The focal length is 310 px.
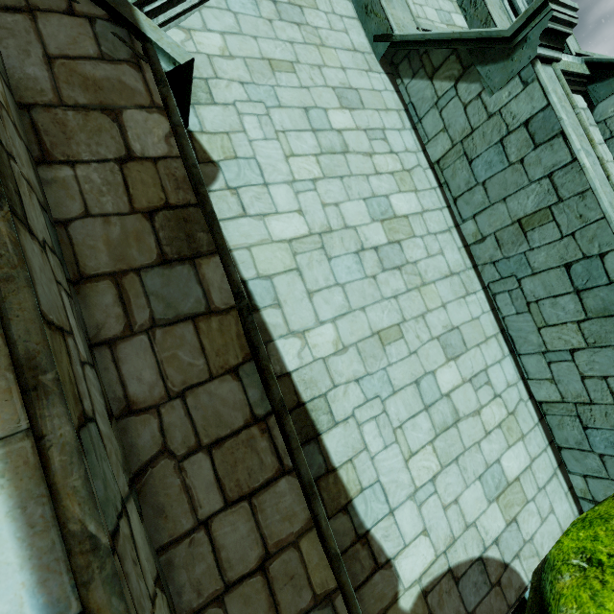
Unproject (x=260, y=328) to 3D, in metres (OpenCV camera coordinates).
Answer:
(-0.45, 0.21, 2.96)

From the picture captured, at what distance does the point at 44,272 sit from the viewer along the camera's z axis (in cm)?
128

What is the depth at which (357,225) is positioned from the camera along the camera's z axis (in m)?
3.79

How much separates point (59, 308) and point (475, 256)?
468cm

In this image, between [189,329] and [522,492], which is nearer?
[189,329]

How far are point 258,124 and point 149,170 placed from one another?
6.13 feet

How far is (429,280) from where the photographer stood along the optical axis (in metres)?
4.07

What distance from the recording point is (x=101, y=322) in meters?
1.84

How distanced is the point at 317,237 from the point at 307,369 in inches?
58.6

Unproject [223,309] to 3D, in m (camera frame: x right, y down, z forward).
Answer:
(-0.59, 0.02, 2.15)

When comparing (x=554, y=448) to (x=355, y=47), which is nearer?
(x=554, y=448)

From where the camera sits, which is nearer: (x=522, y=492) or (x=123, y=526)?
(x=123, y=526)

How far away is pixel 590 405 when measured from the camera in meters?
3.68

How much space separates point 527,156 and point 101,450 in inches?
185

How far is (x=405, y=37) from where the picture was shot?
4.28m

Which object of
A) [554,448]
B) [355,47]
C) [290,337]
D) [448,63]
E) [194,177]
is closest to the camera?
[194,177]

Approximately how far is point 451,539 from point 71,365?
393cm

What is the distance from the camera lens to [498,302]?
14.0 ft

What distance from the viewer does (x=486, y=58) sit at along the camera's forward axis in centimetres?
360

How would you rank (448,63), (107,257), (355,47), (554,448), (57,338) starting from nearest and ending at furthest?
(57,338)
(107,257)
(448,63)
(554,448)
(355,47)

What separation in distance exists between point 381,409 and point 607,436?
2.79 metres

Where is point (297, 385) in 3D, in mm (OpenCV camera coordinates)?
(-89, 761, 2986)

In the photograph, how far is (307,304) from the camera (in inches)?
128
